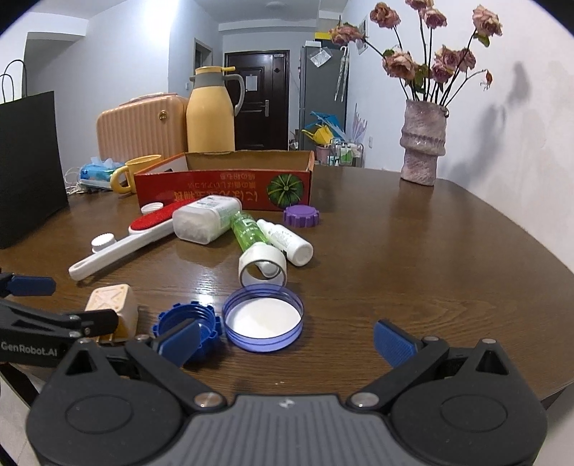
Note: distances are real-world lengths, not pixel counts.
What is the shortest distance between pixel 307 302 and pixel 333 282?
4.3cm

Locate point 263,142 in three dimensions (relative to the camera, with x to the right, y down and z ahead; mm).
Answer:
(-458, -2131, 4574)

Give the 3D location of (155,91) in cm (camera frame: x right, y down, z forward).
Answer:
(-146.3, -184.4, 225.5)

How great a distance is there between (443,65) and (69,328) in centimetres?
76.0

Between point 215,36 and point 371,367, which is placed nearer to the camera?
point 371,367

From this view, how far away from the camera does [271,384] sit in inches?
6.73

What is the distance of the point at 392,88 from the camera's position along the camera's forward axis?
131.8 cm

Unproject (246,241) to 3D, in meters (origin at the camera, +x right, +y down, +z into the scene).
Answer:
(-0.046, -0.019, 0.296)

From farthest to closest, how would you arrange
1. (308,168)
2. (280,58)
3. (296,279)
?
(280,58) → (308,168) → (296,279)

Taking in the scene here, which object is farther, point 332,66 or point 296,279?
point 332,66

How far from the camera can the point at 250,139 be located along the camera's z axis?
455.0cm

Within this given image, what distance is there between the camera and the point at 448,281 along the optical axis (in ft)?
0.905

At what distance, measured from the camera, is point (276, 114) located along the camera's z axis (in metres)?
4.296

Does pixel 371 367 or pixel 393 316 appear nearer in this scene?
pixel 371 367

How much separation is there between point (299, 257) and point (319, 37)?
11.305ft

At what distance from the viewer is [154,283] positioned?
10.40 inches

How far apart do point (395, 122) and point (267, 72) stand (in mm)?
3729

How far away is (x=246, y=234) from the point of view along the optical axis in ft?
0.992

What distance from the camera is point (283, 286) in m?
0.244

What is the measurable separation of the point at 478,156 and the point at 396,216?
0.491 meters

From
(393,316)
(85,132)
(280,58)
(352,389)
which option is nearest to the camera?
(352,389)

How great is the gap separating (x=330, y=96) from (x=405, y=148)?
2597 millimetres

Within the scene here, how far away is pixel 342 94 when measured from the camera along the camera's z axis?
105.43 inches
